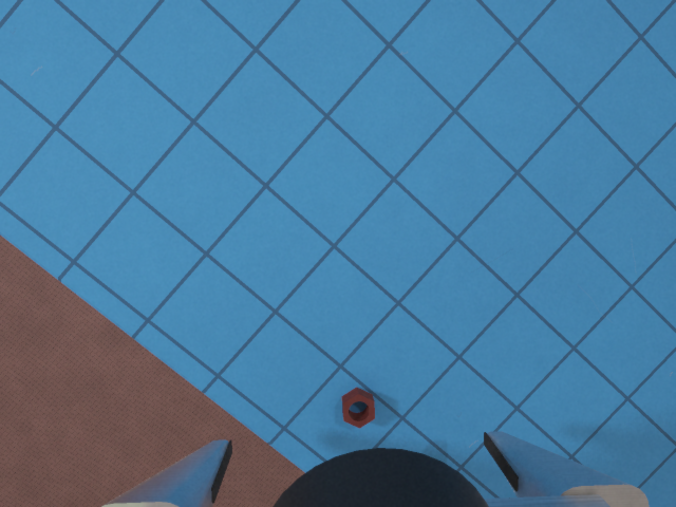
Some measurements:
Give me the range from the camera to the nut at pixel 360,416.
171 millimeters.
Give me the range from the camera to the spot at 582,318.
176 millimeters.
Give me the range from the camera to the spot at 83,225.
157 millimeters.
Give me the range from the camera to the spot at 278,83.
156 millimeters.
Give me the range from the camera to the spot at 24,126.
152 millimeters.
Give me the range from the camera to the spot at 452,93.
160 millimeters.
